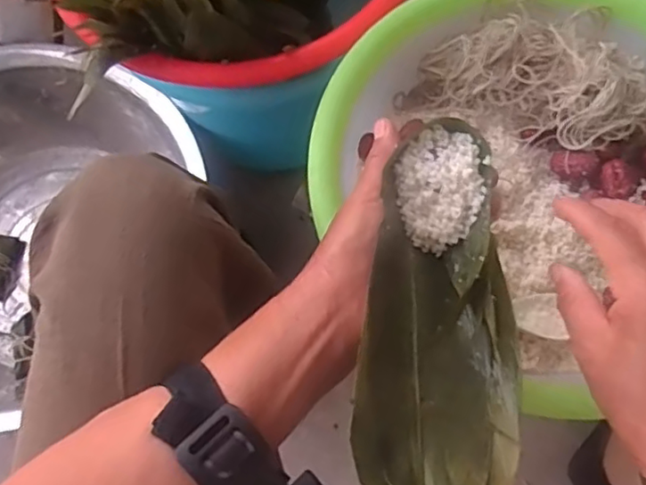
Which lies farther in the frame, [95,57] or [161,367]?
[95,57]

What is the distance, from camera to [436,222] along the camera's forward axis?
0.37m

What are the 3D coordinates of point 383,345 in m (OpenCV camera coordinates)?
(0.031, 0.052, 0.310)

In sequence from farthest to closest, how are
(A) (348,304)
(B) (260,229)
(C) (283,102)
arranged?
(B) (260,229) → (C) (283,102) → (A) (348,304)

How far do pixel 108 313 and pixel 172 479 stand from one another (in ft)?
0.32

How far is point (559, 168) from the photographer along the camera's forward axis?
535mm

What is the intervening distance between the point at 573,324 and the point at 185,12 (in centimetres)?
36.8

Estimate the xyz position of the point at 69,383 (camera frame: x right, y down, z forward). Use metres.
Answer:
(-0.134, 0.075, 0.330)

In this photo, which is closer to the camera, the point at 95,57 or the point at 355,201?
the point at 355,201

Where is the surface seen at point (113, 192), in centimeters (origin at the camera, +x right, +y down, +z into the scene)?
(-11.4, -2.8, 33.9)

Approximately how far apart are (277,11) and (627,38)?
0.32 meters

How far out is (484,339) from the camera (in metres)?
0.34

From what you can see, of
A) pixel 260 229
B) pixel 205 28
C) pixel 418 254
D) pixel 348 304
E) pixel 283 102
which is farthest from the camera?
pixel 260 229

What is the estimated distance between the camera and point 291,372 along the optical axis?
0.32 meters

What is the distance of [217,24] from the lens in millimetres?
496

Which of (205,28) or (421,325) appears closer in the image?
(421,325)

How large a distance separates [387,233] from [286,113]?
1.371 ft

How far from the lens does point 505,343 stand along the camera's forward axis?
13.19 inches

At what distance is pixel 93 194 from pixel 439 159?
0.657 feet

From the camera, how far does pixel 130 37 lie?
1.684 feet

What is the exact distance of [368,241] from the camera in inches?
13.33

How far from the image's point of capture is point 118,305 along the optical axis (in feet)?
1.09

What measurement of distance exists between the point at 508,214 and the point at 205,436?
35.9cm
